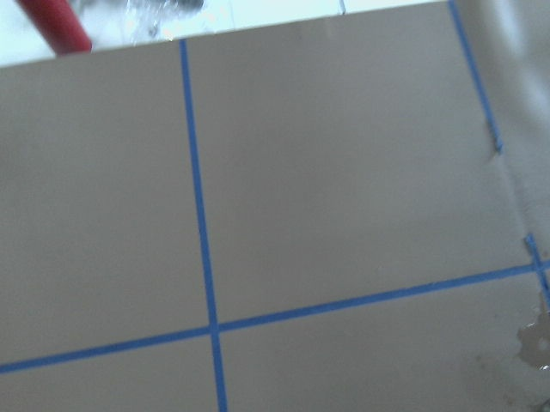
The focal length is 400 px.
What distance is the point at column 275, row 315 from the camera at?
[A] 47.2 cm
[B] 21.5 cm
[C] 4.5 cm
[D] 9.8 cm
[A]
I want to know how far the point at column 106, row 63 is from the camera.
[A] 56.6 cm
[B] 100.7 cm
[A]
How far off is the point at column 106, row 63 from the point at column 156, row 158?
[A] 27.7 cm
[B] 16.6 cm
[B]
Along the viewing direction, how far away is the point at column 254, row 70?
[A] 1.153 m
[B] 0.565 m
[B]
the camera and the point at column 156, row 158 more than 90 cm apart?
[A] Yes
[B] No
[B]
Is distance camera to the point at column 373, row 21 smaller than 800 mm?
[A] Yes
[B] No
[A]
